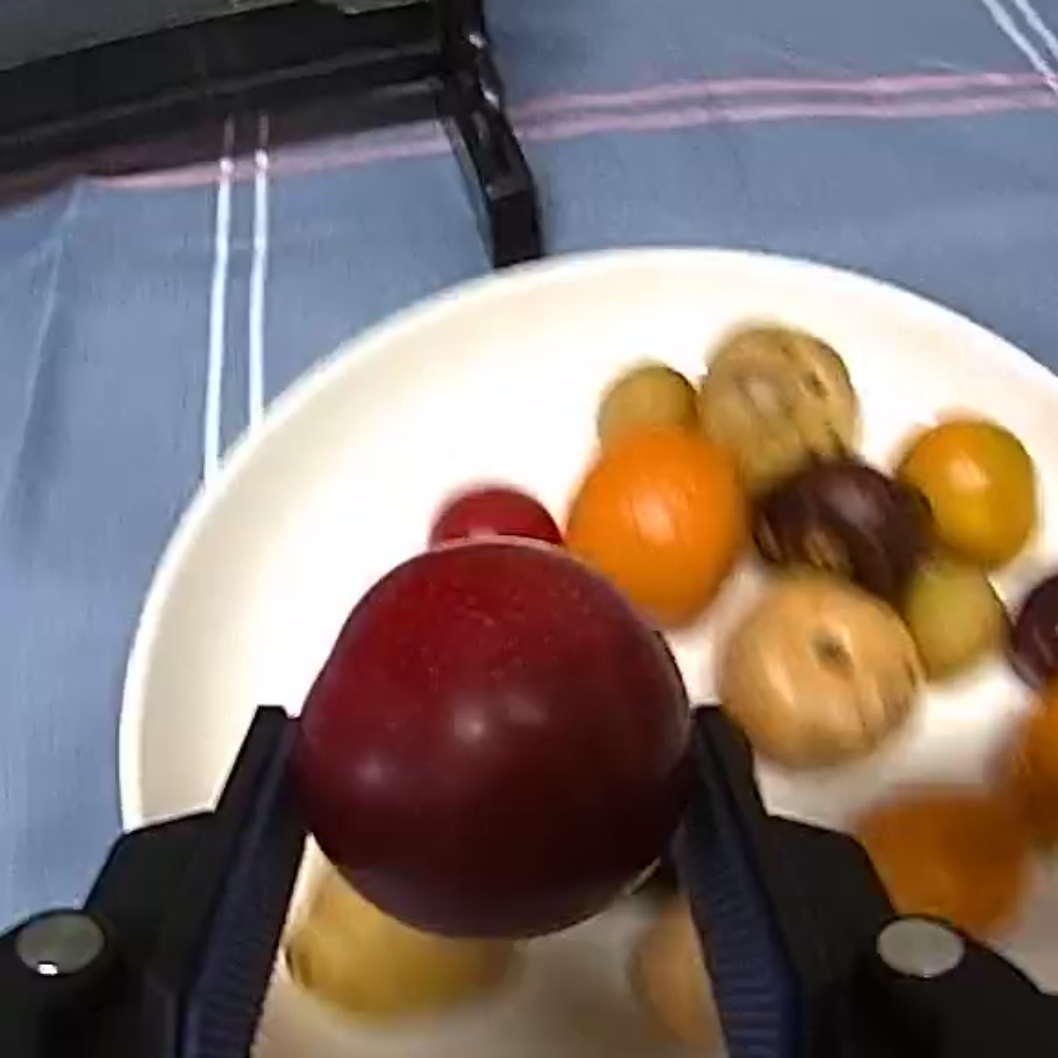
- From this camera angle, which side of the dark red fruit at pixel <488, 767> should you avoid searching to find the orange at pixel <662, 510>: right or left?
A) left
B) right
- A)
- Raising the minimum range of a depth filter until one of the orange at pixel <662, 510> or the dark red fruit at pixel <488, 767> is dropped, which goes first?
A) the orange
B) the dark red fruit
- B)
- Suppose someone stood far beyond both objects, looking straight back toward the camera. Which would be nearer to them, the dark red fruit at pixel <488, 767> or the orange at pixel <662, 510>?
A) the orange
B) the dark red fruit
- A)
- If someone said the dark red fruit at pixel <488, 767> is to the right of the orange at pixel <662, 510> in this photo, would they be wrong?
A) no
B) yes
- B)
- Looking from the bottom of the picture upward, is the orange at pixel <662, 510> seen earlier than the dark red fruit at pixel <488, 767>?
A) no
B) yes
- A)
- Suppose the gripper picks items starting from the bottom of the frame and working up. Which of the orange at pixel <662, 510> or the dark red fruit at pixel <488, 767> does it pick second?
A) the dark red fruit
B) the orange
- B)
